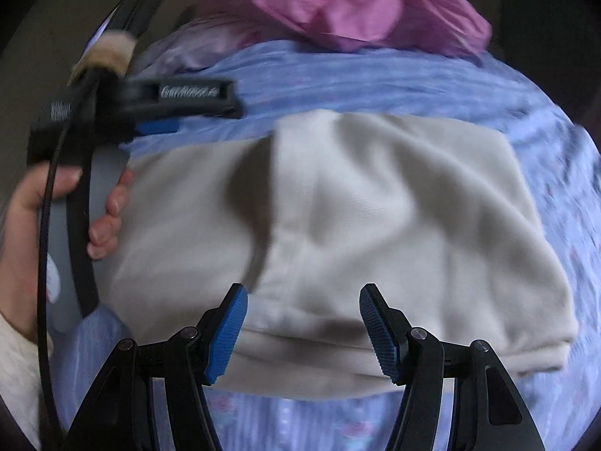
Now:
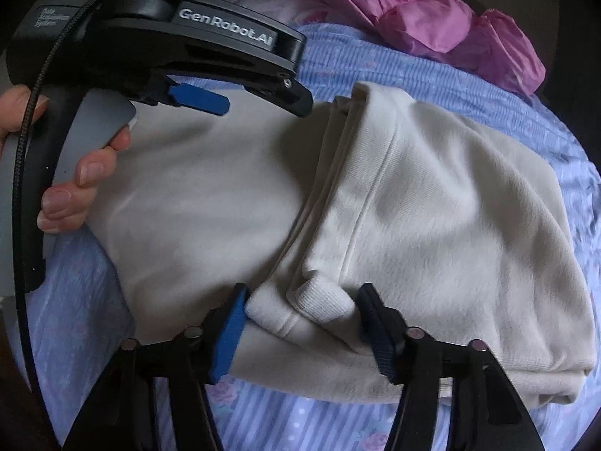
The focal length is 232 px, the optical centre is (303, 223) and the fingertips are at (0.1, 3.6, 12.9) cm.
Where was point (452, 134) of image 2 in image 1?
[374, 142]
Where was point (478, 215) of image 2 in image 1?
[413, 213]
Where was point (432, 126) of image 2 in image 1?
[355, 139]
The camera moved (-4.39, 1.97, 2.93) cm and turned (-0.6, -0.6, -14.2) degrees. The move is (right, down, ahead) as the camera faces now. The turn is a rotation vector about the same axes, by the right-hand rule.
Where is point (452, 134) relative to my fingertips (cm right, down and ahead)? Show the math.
Match in image 1: (374, 142)
Lens distortion: too large to triangulate
Depth ≈ 14.6 cm
Right of the camera ≈ 11.8 cm
Down from the camera ≈ -7.0 cm
From the fingertips = (right, down, depth) - fingertips = (11.8, -7.0, 14.6) - (0.1, 3.6, 12.9) = (11.7, -10.6, 1.7) cm
Between the fingers? no
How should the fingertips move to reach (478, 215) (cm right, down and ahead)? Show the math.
Match in image 1: (413, 213)
Lens distortion: too large to triangulate
Depth ≈ 13.5 cm
Right of the camera ≈ 12.8 cm
Down from the camera ≈ -0.6 cm
From the fingertips = (right, down, depth) - fingertips = (12.8, -0.6, 13.5) - (0.1, 3.6, 12.9) = (12.7, -4.2, 0.6) cm
Between the fingers? no
